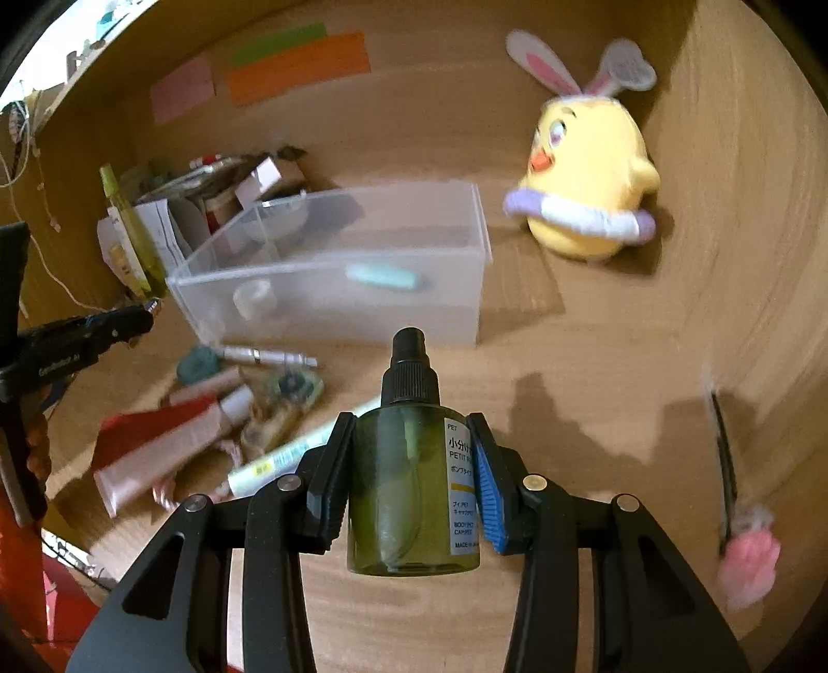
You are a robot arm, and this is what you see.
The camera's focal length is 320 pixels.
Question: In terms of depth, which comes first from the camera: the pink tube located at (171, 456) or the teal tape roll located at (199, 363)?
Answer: The pink tube is closer.

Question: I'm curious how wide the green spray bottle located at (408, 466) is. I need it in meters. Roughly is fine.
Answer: Close to 0.04 meters.

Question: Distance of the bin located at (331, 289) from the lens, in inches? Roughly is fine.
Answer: Estimated at 8 inches.

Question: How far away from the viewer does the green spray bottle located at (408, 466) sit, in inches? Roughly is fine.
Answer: Around 3 inches.

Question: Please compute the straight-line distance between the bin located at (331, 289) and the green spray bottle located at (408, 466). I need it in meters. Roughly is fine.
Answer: Close to 0.15 meters.

